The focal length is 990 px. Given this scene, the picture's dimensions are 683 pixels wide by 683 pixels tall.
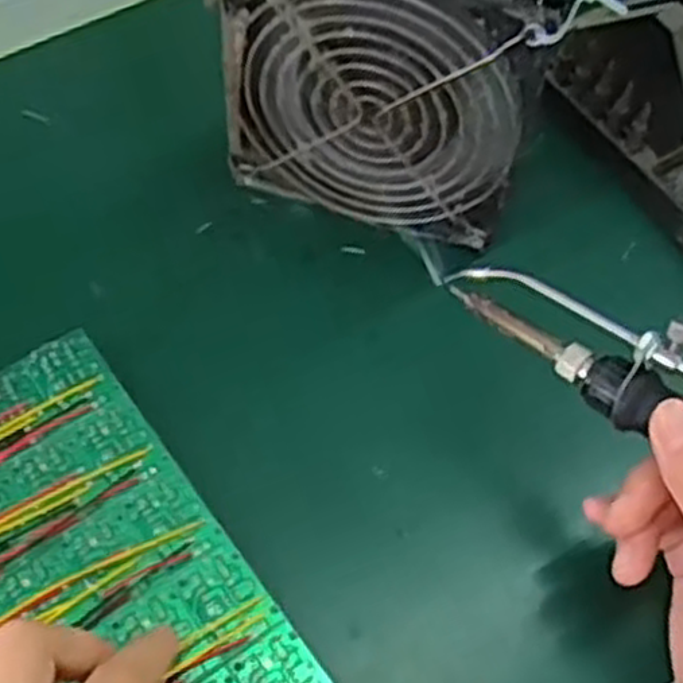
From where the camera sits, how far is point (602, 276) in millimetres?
438

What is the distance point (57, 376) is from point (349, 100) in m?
0.15

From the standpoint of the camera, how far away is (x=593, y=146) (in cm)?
46.2

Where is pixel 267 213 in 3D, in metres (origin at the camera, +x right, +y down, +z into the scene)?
(-0.032, -0.055, 0.437)

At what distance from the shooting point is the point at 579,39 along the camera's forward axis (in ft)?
1.49

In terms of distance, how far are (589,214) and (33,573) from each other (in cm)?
28.2

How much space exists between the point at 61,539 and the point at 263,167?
0.18 meters

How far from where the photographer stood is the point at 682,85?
0.42 metres

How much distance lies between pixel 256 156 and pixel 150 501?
161 millimetres

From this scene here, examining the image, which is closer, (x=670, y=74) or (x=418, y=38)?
(x=418, y=38)

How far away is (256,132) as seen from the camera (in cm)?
41.7

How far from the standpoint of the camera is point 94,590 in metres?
0.33

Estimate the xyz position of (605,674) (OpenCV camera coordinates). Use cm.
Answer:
(9.4, 11.8, 34.3)

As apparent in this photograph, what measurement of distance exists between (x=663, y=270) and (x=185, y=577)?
0.25m

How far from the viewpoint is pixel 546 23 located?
33.9cm

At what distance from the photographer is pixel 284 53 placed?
1.247 feet

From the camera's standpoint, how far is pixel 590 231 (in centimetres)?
44.8

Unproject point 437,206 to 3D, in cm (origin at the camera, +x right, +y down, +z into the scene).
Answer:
(3.9, -5.5, 41.6)

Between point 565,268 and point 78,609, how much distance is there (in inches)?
9.77

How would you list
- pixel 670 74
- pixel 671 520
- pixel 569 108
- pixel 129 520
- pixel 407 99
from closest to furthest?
pixel 671 520 < pixel 129 520 < pixel 407 99 < pixel 670 74 < pixel 569 108

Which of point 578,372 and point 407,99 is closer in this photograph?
point 578,372

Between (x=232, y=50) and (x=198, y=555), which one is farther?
(x=232, y=50)

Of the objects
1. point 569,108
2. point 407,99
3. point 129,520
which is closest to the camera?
point 129,520
